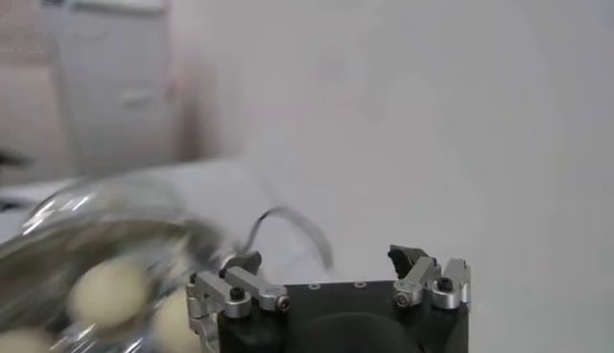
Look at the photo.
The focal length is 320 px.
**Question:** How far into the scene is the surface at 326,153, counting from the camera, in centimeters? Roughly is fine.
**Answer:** 58 centimeters

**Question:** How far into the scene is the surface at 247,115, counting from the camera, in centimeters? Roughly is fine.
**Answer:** 79 centimeters

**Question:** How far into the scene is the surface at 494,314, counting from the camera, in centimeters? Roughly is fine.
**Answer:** 37 centimeters

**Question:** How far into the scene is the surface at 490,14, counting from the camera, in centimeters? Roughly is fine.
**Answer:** 32 centimeters

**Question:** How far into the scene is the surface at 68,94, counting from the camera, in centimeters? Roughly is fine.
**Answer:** 86 centimeters

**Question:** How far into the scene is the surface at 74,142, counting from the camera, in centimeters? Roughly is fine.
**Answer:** 93 centimeters

